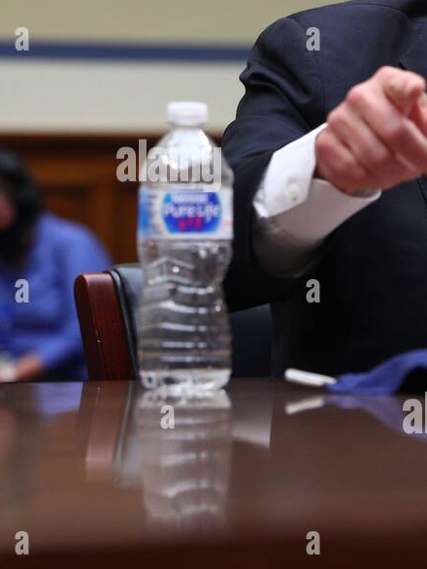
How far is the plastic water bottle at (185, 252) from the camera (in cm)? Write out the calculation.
Edge pixels: (187, 101), (185, 403)
True span ≈ 27.4 cm
Apparent span = √((187 - 185)² + (403 - 101)²) = 302 px
Focal length ≈ 1400 px
Distance = focal length × true span / apparent span = 1400 × 27.4 / 302 = 127.0 cm
